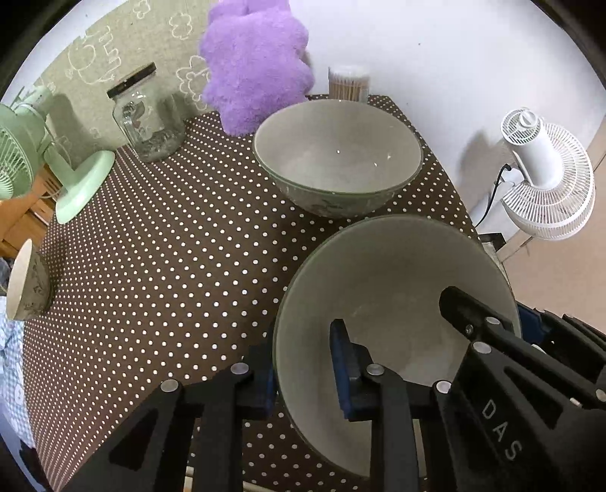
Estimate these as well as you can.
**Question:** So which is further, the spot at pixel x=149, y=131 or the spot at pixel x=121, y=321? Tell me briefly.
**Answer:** Farther: the spot at pixel x=149, y=131

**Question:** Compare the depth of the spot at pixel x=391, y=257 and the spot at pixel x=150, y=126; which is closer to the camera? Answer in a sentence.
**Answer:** That would be the spot at pixel x=391, y=257.

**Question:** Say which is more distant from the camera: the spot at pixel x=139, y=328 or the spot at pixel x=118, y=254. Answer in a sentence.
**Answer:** The spot at pixel x=118, y=254 is deeper.

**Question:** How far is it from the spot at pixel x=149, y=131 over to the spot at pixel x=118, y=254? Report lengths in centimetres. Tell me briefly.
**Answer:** Somewhere around 15.6 centimetres.

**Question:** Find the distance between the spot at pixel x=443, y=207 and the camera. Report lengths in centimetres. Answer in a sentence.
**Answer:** I'd say 20.3 centimetres.

